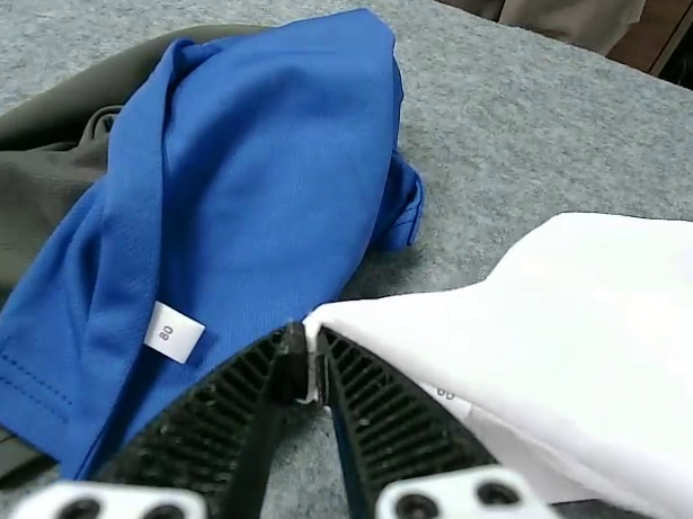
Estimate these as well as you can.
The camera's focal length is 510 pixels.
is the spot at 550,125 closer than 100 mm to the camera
no

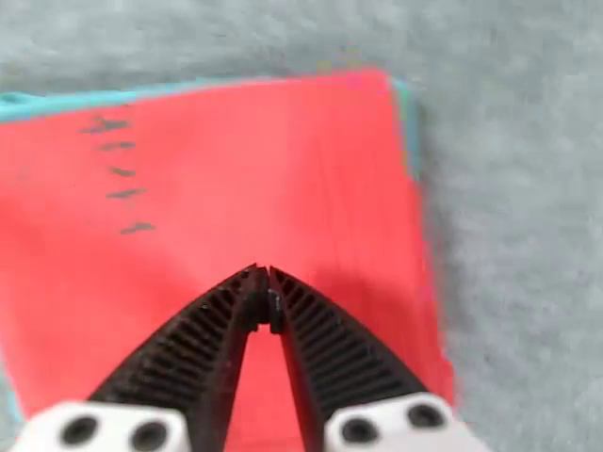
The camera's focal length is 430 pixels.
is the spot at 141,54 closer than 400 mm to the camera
yes

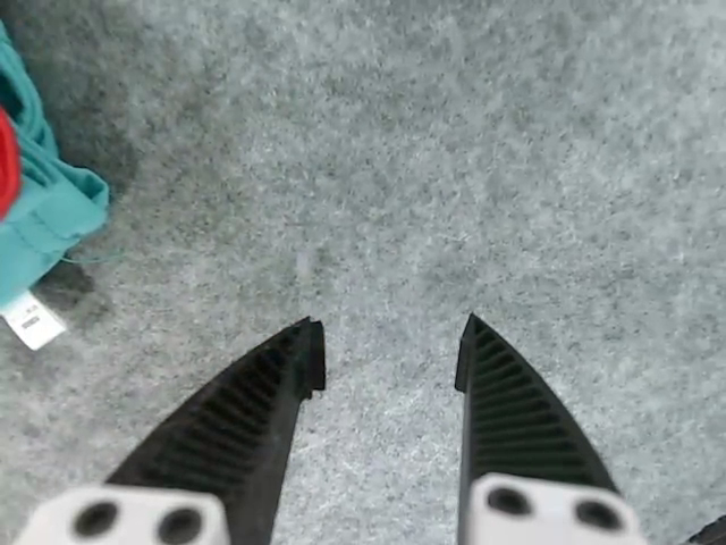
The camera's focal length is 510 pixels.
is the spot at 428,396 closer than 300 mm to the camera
yes

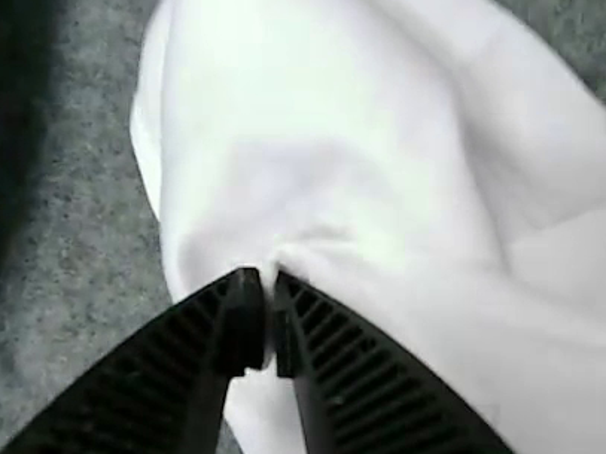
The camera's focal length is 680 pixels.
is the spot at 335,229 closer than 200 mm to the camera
yes

